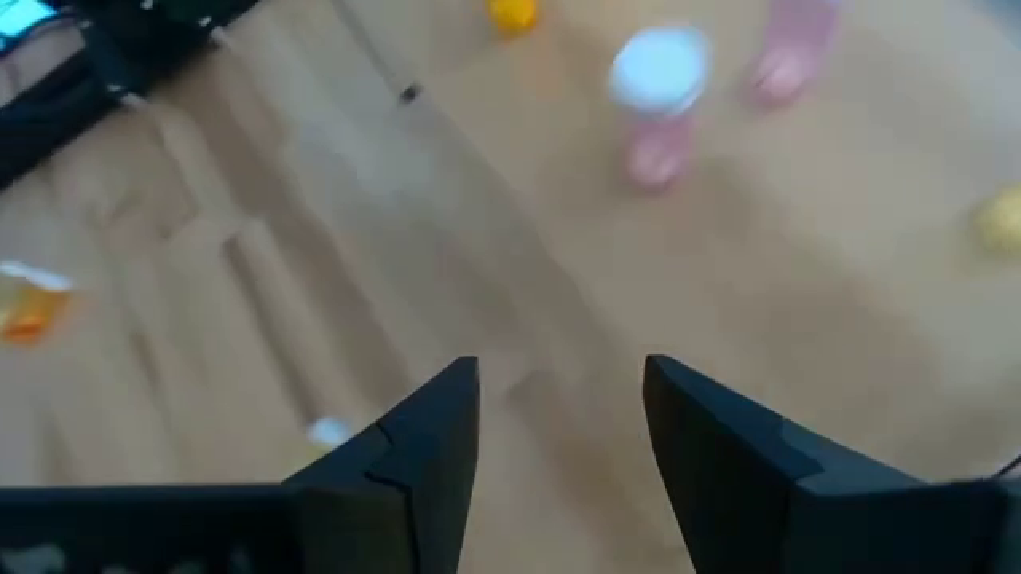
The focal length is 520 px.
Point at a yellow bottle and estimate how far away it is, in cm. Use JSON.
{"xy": [34, 287], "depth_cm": 44.8}
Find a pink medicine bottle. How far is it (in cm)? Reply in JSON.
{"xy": [661, 62], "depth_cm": 15.9}
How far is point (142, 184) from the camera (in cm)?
47.6
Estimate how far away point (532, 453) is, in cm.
33.3
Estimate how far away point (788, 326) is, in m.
0.187
